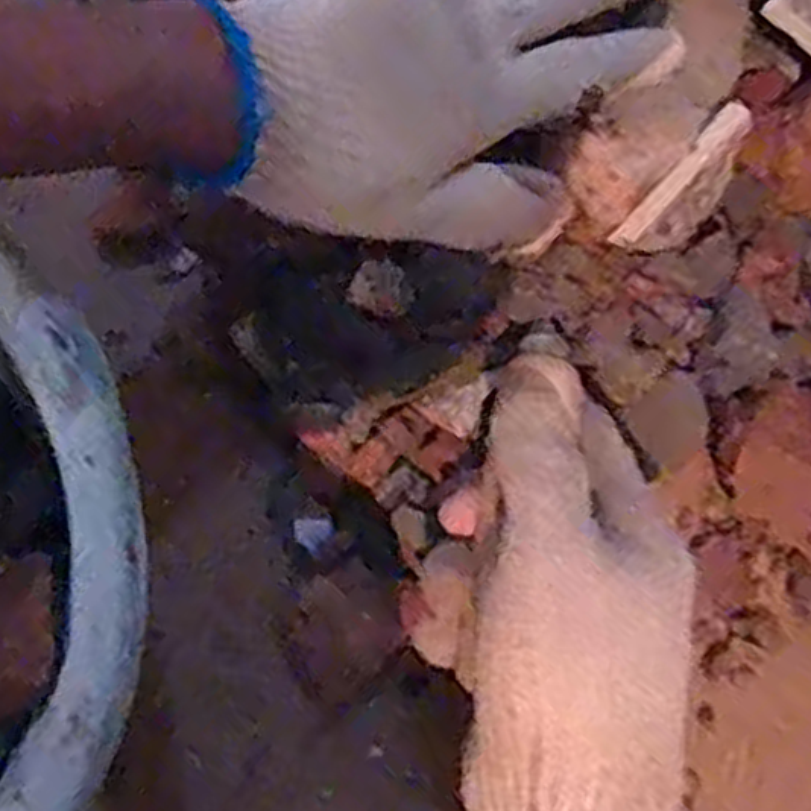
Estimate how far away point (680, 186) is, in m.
0.417
